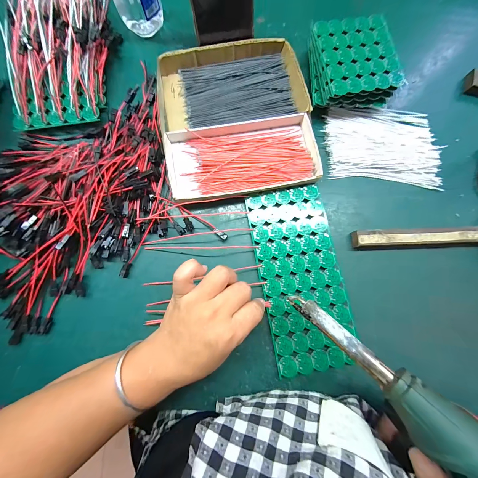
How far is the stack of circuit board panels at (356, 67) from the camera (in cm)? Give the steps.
Edges: (309, 75), (404, 75)
Real size ≈ 12.7 cm
Size in pixels = 404 − 309 = 95 px
Focal length ≈ 230 px
Depth = focal length × real size ÷ size in pixels = 230 × 12.7 ÷ 95 = 30.7 cm
